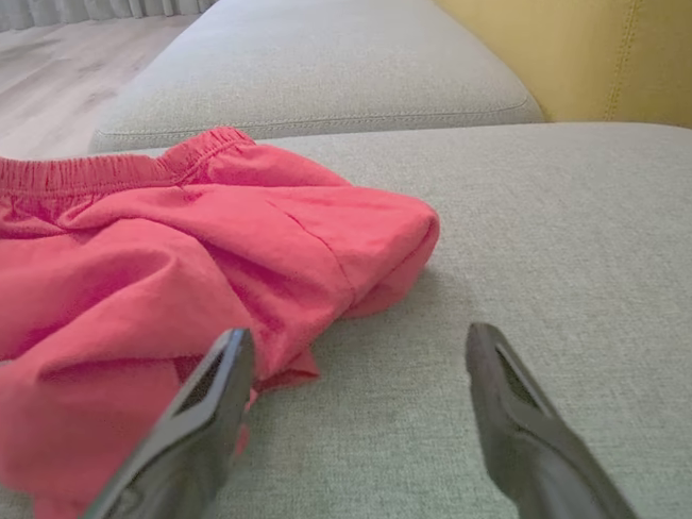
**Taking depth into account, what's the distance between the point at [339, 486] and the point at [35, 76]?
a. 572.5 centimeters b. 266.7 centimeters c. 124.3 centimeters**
b

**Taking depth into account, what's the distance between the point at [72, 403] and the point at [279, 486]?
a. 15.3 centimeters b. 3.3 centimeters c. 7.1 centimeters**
c

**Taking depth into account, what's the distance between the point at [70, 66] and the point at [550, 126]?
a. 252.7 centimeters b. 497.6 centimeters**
a

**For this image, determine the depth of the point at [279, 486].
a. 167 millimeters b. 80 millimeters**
a

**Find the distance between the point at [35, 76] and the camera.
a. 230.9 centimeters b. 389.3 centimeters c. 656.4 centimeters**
a

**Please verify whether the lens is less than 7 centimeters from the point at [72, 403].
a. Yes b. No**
b

